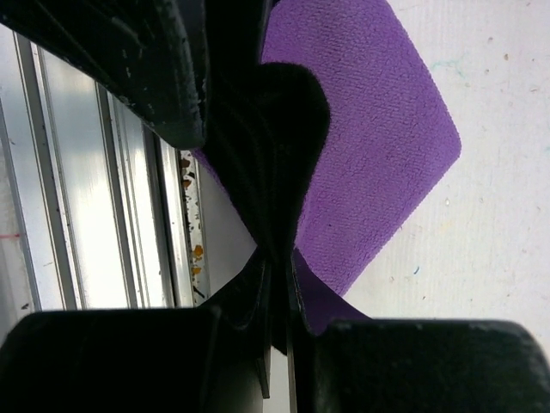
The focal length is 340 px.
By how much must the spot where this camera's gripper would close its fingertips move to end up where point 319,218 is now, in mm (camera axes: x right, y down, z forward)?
(19, -15, 14)

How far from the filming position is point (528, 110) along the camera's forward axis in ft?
0.695

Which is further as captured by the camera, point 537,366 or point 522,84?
point 522,84

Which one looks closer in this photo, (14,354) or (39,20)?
(14,354)

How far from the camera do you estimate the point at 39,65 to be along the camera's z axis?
5.89 inches

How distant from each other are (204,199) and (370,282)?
11.0cm

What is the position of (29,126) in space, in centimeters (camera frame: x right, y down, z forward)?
(-11.5, -3.9, 15.2)

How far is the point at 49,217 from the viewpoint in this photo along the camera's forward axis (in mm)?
159

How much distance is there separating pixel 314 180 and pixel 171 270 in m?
0.088

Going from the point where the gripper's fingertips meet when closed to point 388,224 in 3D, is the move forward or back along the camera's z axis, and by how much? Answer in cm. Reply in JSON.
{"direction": "forward", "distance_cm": 2.4}

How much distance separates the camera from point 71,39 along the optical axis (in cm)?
7.3

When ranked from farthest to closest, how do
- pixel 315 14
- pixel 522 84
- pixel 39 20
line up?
pixel 522 84
pixel 315 14
pixel 39 20

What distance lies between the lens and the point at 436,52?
0.193 m

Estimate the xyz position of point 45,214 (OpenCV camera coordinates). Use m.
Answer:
(-0.112, 0.001, 0.158)

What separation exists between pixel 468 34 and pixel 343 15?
0.309 ft

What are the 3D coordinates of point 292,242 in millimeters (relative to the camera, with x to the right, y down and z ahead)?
(4, 11, 123)

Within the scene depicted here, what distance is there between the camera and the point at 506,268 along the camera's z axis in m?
0.226

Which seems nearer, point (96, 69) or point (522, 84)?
point (96, 69)

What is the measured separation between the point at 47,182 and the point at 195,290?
0.290 feet

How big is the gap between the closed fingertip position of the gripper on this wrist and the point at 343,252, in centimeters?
3.7

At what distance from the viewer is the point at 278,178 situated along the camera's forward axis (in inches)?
4.58

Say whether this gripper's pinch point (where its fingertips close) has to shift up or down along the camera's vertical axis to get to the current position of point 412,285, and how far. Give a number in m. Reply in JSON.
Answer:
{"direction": "down", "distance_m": 0.028}

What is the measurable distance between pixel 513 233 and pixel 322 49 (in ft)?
0.577

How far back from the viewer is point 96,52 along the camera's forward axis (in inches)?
2.94

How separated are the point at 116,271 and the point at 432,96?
18.1cm

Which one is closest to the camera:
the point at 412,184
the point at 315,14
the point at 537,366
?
the point at 537,366

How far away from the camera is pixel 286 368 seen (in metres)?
0.201
